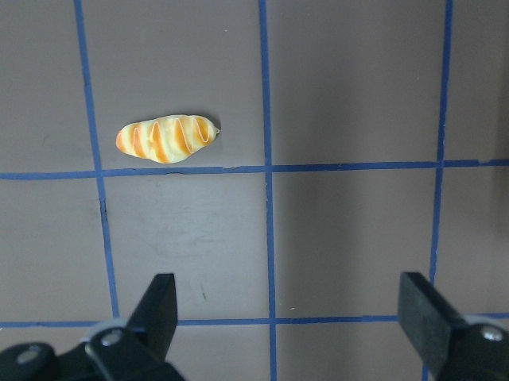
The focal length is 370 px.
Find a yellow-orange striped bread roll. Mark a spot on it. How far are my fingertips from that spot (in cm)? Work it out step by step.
Where the fingertips would meet: at (288, 279), depth ~ 15.9 cm
Yellow-orange striped bread roll: at (165, 140), depth ~ 48.0 cm
Ahead = object depth - fingertip depth = 48.0 - 15.9 = 32.1 cm
Right of the fingertips ~ -13.5 cm
Down from the fingertips ~ -10.1 cm
Distance = sqrt(ahead**2 + right**2 + down**2) = sqrt(32.1**2 + (-13.5)**2 + (-10.1)**2) = 36.3 cm
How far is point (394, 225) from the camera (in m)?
0.54
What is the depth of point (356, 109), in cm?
50.6
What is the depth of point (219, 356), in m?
0.59
